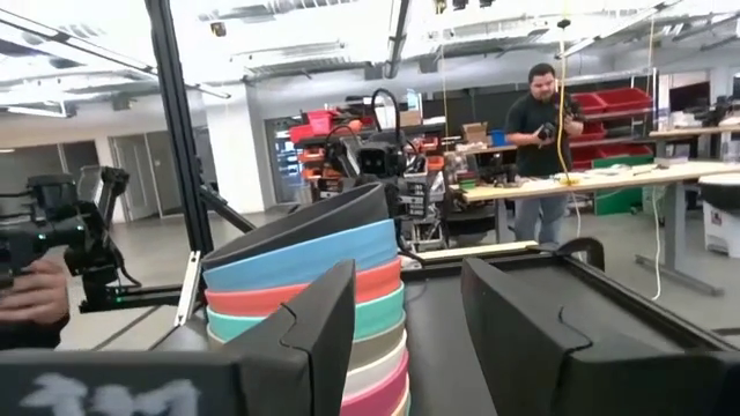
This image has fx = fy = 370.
sideways move needed to align with the light blue bowl @ x=289, y=266? Answer in cm. Round it.
=> Left by 6 cm
How far is the light blue bowl @ x=289, y=266 beyond where the jaws currently end, along the gripper axis? Answer in cm. Round it.
=> 10 cm
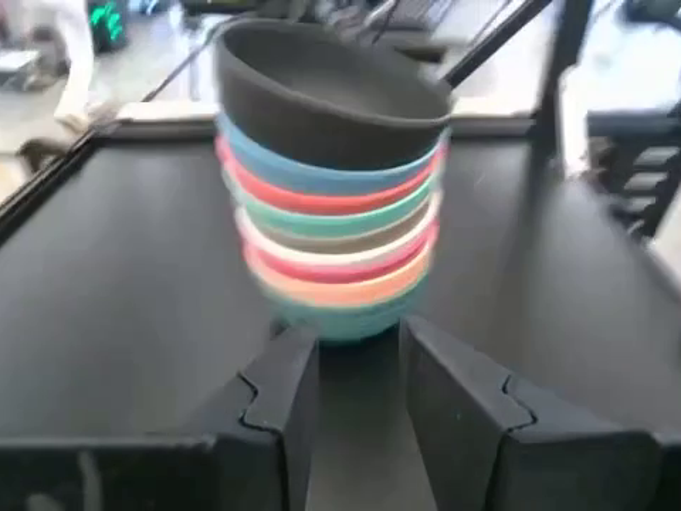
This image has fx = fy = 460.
How far is the turquoise bowl @ x=297, y=224 beyond where the jaws currently end, along the gripper axis? Answer in cm. Round it.
=> 19 cm
